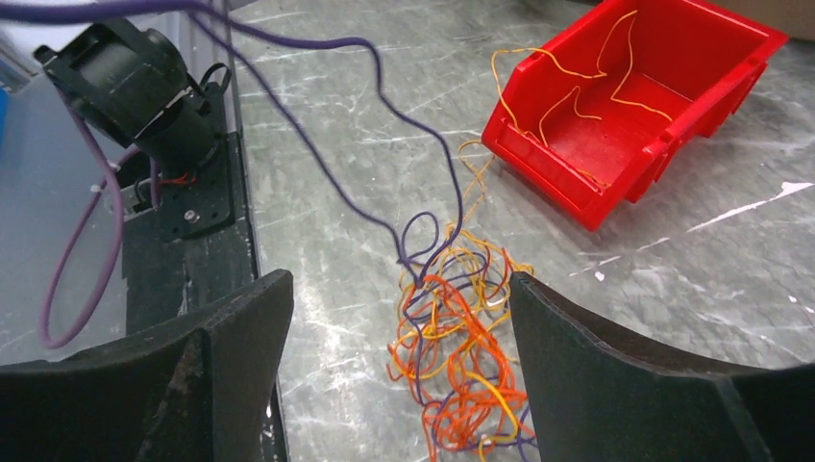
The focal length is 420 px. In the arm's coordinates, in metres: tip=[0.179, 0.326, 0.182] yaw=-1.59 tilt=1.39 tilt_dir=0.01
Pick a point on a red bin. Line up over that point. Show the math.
Red bin: pixel (660, 60)
Where the gripper would land: (450, 372)
Offset right in the image ~ 0.197 m
Offset up in the image ~ 0.247 m
Image right, in the arm's axes = (cos(yaw), sin(yaw)) = (cos(-1.59), sin(-1.59)) = (-0.019, -1.000)
Image up, in the arm's axes = (-sin(yaw), cos(yaw)) = (1.000, -0.019)
Move = offset right * image right + offset up * image up = 0.197 * (-0.019, -1.000) + 0.247 * (1.000, -0.019) = (0.243, -0.202) m
New position = tip + move = (0.179, 0.326) + (0.243, -0.202) = (0.422, 0.124) m
Length of the move = sqrt(0.243**2 + (-0.202)**2) = 0.316 m
Already lined up (within 0.02 m)? 0.316 >= 0.02, so no
